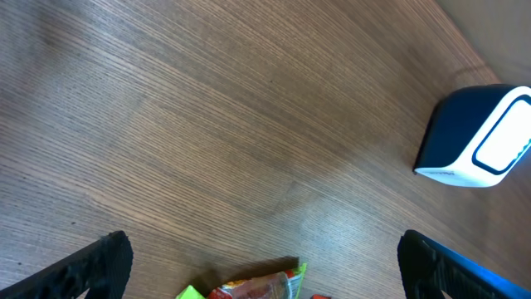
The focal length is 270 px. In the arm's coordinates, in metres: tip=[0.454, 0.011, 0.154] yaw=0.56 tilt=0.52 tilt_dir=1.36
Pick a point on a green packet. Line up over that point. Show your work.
Green packet: pixel (277, 286)
Going straight down, the gripper lands at: (198, 170)
Offset right in the image ≈ 0.074 m
Offset up in the image ≈ -0.119 m
Image right, in the arm's axes = (cos(yaw), sin(yaw)) = (cos(0.56), sin(0.56)) = (0.847, 0.531)
Image up, in the arm's axes = (-sin(yaw), cos(yaw)) = (-0.531, 0.847)
Move = offset right · image right + offset up · image up = 0.074 · (0.847, 0.531) + (-0.119) · (-0.531, 0.847) = (0.126, -0.061) m
New position = tip + move = (0.454, 0.011) + (0.126, -0.061) = (0.580, -0.050) m
Distance to move = √(0.126² + (-0.061)²) = 0.140 m
Lined up before moving (within 0.02 m)? 0.140 ≥ 0.02, so no
